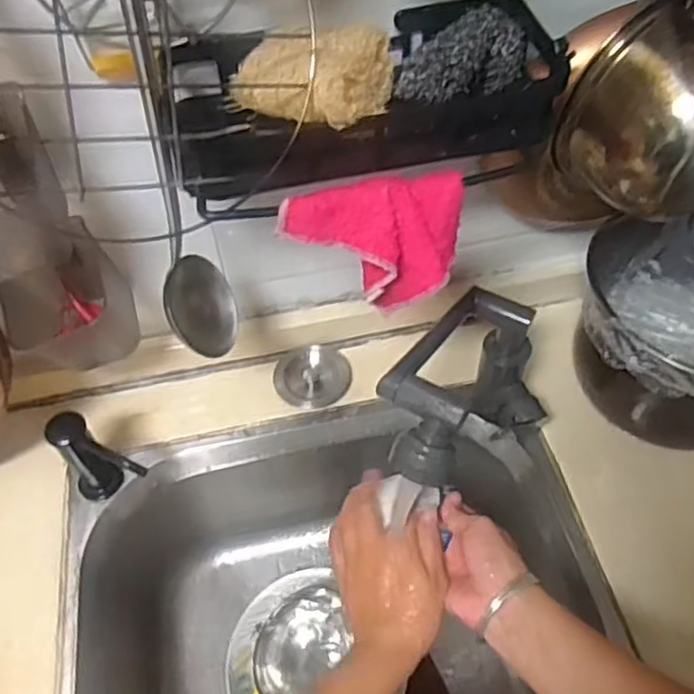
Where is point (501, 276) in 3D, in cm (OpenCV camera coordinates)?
(18.7, -8.5, 82.7)

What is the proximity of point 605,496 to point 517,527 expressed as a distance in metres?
0.098

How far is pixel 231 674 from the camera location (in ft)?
2.507

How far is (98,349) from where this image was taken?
26.30 inches

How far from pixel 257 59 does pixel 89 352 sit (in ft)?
1.099

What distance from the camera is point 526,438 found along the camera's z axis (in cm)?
72.3

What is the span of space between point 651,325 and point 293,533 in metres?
0.518

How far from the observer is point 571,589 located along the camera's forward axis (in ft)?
2.128

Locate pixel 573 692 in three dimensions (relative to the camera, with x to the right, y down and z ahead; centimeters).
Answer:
(14.6, 22.3, 43.9)

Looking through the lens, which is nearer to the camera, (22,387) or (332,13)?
(332,13)

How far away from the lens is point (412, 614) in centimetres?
50.9

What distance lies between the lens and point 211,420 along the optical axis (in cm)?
77.7

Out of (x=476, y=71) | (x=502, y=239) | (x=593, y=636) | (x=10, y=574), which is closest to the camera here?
(x=593, y=636)

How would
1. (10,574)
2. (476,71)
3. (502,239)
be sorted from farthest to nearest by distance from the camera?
1. (502,239)
2. (10,574)
3. (476,71)

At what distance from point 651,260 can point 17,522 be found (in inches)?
27.54

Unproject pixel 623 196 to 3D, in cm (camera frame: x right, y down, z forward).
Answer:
(20.9, -11.4, 51.3)

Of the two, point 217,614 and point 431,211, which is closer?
point 431,211

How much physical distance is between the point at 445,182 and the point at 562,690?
0.345 meters

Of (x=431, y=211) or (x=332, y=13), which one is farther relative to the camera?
(x=332, y=13)

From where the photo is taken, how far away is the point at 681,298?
638 mm

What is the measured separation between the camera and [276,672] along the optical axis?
0.689 metres

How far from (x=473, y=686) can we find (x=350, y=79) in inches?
25.82

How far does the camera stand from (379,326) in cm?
82.8
